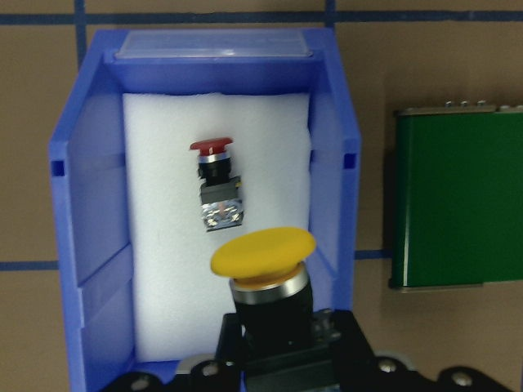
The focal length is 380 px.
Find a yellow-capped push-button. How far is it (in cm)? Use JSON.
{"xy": [271, 252], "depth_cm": 14.2}
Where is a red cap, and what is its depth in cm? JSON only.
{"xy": [211, 146], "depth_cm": 31.7}
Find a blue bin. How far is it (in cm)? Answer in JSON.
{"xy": [260, 61], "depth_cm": 30.8}
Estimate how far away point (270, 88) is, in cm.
34.3
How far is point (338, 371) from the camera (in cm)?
13.1
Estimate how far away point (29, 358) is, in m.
0.406
